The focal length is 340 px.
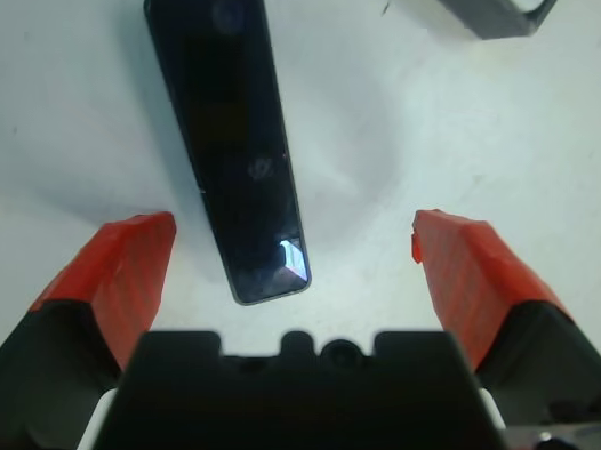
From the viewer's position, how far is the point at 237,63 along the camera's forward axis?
0.299 feet

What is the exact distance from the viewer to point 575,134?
0.13 metres

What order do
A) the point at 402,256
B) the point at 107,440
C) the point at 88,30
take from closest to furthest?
the point at 107,440
the point at 88,30
the point at 402,256

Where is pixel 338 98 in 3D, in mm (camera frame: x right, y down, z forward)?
(12, -39, 109)

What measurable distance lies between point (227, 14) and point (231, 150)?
0.106 ft

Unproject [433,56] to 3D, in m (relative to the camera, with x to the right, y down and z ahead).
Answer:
(0.041, -0.051, 0.110)

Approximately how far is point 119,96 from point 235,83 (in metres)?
0.03

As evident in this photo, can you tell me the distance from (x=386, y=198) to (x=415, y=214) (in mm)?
14

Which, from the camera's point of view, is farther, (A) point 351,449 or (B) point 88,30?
(B) point 88,30

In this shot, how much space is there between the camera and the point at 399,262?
0.14 meters

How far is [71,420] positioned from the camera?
6.6 cm

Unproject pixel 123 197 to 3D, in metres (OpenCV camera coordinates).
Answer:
(-0.055, -0.009, 0.106)

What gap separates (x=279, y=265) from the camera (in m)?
0.12

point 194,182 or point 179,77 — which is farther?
point 194,182

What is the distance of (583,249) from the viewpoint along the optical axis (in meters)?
0.15

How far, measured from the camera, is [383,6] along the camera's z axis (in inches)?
4.00

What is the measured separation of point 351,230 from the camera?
12.8 centimetres

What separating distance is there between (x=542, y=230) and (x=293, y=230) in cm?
10.9

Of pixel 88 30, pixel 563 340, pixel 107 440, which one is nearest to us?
pixel 107 440

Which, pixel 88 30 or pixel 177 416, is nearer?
pixel 177 416

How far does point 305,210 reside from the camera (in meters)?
0.12

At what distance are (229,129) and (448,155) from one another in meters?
0.08

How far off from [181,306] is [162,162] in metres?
0.05
